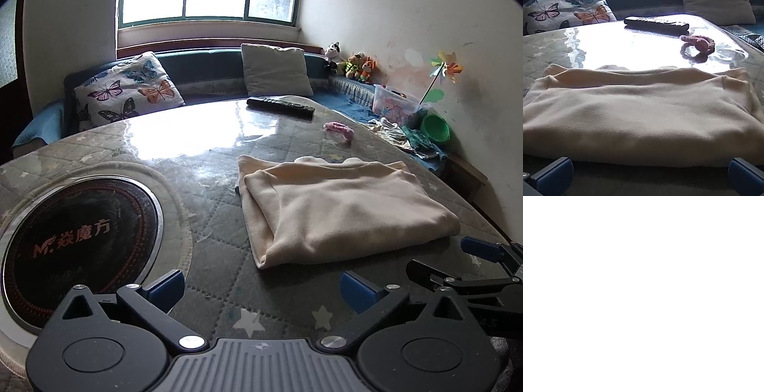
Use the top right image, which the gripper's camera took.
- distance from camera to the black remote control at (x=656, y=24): 55.6 cm
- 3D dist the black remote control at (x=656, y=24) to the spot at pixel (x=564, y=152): 42.8 cm
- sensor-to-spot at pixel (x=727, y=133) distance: 18.6 cm
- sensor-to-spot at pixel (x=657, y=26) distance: 55.2 cm
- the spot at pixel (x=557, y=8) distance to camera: 151.8 cm
